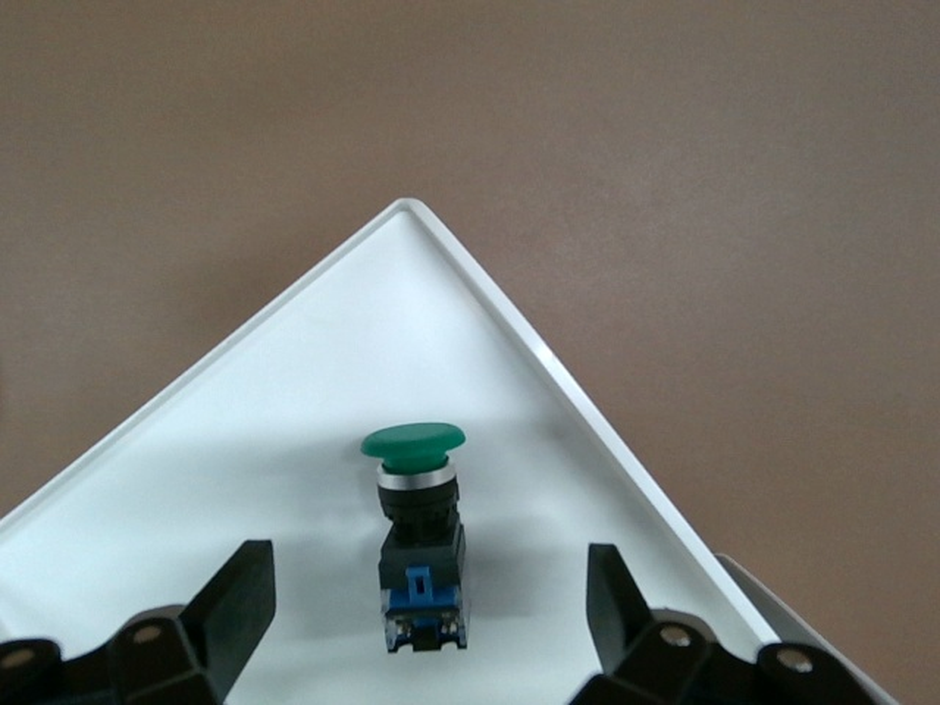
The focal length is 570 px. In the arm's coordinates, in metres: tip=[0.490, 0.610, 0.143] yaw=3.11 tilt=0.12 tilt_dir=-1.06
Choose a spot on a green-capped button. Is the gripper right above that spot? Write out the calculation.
Green-capped button: at (413, 448)
Going straight down, the gripper lands at: (452, 511)
Gap right in the image ≈ -0.014 m
Gap up in the image ≈ 0.025 m
Image right, in the arm's axes = (cos(yaw), sin(yaw)) = (cos(3.11), sin(3.11)) = (-1.000, 0.032)
Image up, in the arm's axes = (-sin(yaw), cos(yaw)) = (-0.032, -1.000)
Move = gap right × image right + gap up × image up = -0.014 × (-1.000, 0.032) + 0.025 × (-0.032, -1.000) = (0.013, -0.025) m
Target = tip + move = (0.490, 0.610) + (0.013, -0.025) = (0.503, 0.585) m
Distance to move = √(0.013² + (-0.025)²) = 0.028 m
Lined up (within 0.02 m)? 0.028 ≥ 0.02, so no
